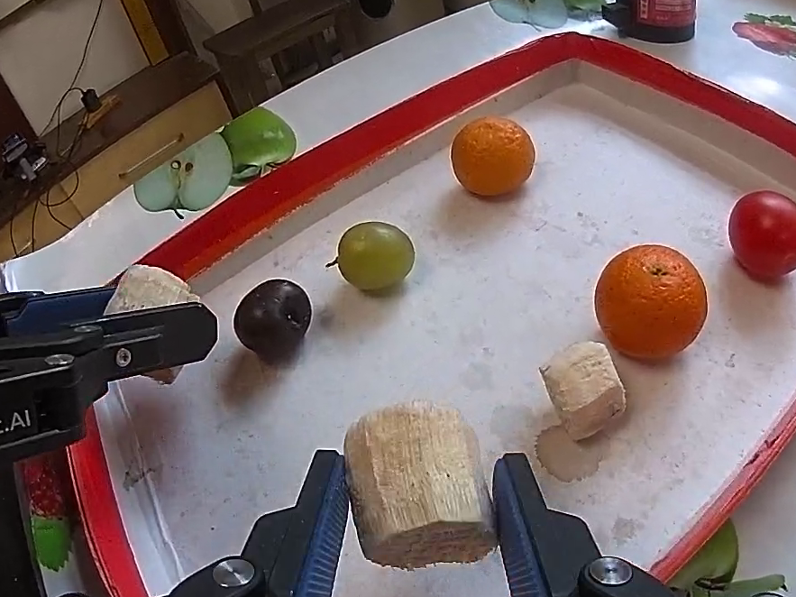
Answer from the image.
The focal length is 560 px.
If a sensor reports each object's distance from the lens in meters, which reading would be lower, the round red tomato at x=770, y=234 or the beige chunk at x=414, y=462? The beige chunk
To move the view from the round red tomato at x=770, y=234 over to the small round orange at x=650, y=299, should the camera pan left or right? Left
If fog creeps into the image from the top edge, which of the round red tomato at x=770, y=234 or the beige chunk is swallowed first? The round red tomato
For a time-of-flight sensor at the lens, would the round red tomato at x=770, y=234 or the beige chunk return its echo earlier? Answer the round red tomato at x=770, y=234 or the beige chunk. The beige chunk
